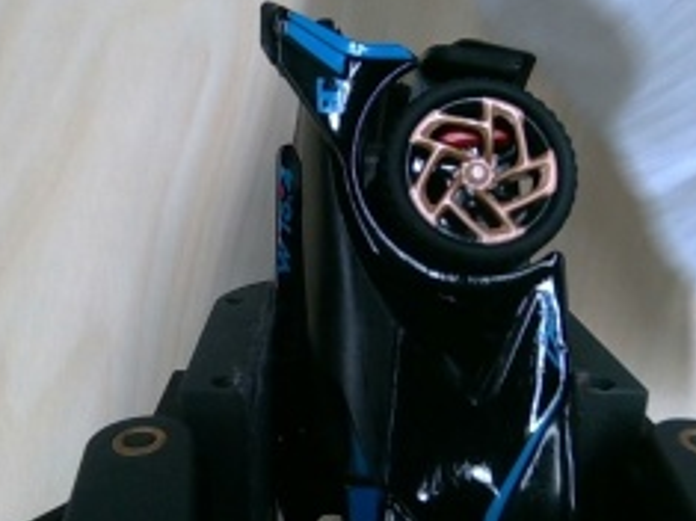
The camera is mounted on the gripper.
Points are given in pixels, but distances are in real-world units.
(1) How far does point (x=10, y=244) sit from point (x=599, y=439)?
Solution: Approximately 13.6 centimetres.
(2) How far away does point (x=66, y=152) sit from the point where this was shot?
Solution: Approximately 15.5 centimetres.
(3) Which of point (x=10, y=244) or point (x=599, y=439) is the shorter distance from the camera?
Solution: Point (x=599, y=439).
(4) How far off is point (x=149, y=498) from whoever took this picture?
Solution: Approximately 5.9 centimetres.
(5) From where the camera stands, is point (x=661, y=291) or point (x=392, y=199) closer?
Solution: Point (x=392, y=199).
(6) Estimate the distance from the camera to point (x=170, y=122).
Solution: Approximately 15.5 centimetres.
